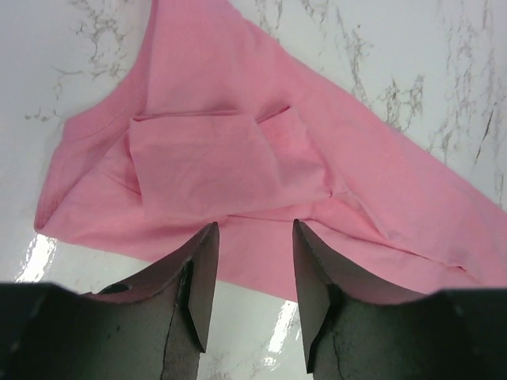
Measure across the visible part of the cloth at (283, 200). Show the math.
Real size ≈ 22.9 cm
Edge pixels: (260, 291), (316, 74)
Size in the image = √((316 − 260)² + (291 − 74)²) = 224 px
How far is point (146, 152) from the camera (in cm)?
25.2
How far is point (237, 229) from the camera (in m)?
0.297
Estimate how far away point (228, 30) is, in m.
0.277
